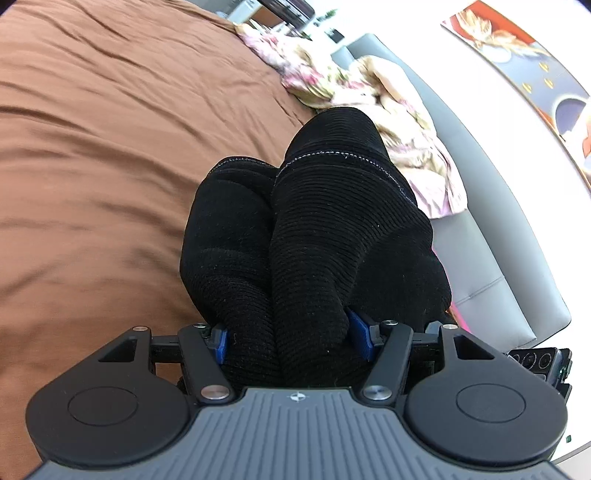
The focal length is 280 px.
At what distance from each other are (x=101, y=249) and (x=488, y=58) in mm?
1581

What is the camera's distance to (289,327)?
11.0 cm

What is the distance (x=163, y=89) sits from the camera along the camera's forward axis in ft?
1.18

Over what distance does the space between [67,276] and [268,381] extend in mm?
178

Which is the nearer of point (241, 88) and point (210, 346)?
point (210, 346)

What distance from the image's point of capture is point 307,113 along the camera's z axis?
32.60 inches

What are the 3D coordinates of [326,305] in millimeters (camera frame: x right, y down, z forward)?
(14, 24, 112)

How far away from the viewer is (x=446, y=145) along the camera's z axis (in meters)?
0.94

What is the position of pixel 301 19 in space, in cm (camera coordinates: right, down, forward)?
(7.2, -178.5, 160.5)

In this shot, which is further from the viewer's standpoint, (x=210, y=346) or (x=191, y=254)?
(x=191, y=254)

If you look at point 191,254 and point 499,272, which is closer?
point 191,254

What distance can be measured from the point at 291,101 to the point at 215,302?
83.5 centimetres

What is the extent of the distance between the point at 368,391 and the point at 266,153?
19.44 inches

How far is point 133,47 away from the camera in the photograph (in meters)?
0.35

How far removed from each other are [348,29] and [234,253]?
6.843 feet

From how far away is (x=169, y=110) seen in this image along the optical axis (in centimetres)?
34.3

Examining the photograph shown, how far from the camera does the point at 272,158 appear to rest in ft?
1.67

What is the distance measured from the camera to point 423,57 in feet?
3.55

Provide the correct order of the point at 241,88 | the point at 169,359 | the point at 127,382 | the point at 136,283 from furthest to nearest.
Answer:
1. the point at 241,88
2. the point at 136,283
3. the point at 169,359
4. the point at 127,382

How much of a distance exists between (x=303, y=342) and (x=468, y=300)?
0.90 meters

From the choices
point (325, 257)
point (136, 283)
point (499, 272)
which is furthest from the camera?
point (499, 272)

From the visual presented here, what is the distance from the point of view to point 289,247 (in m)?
0.13

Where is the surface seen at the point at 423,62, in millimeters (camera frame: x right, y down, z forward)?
(685, -972, 1084)
